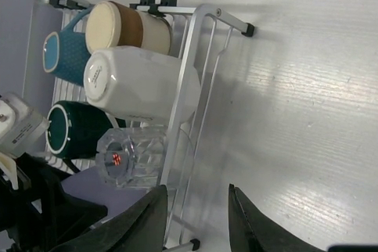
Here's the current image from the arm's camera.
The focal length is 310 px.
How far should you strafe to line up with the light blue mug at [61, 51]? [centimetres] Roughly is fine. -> About 18 centimetres left, I think.
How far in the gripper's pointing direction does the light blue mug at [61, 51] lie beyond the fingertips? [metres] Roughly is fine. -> 0.26 metres ahead.
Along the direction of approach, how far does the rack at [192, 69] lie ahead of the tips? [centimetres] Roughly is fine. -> Estimated 22 centimetres.
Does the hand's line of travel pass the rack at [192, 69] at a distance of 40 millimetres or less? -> No
